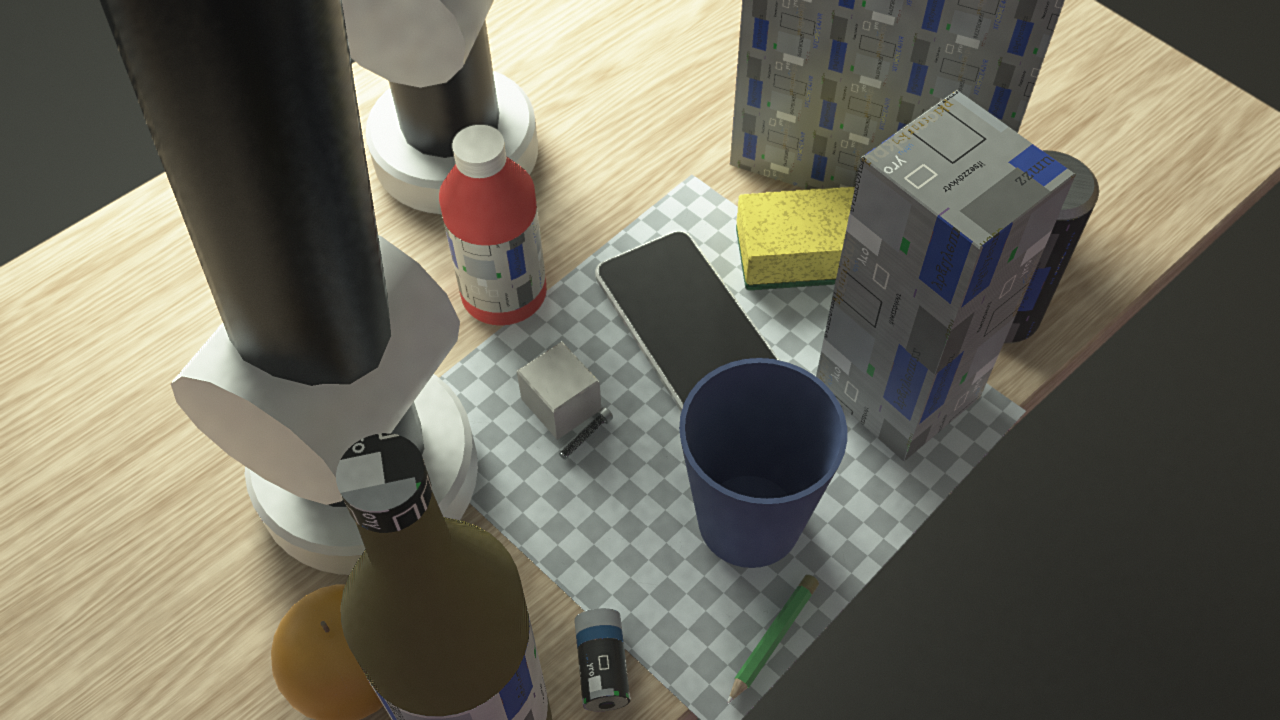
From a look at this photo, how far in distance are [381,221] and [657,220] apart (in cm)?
19.5

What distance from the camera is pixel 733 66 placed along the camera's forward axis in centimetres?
94.8

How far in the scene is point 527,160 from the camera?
870 millimetres

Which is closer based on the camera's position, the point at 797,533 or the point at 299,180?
the point at 299,180

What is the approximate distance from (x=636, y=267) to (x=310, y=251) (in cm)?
35.6

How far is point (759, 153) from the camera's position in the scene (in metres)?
0.868

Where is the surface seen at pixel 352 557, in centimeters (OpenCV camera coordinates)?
(-16.3, 11.2, 69.4)

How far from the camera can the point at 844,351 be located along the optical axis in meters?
0.736

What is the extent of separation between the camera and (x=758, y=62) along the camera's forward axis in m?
0.800

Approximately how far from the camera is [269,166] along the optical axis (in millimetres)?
449

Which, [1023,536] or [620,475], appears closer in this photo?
[620,475]

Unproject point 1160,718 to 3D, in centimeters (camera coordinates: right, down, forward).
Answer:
(58.1, 40.0, 136.8)

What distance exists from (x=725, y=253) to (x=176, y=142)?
1.520 ft

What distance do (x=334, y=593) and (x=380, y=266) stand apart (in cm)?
19.1

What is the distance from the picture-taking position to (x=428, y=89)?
79.8 cm

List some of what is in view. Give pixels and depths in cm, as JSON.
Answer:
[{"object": "phone", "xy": [679, 311], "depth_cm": 81.0}, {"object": "bolt", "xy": [587, 432], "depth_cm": 76.2}]

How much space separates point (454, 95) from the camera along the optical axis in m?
0.806

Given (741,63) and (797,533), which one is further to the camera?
(741,63)
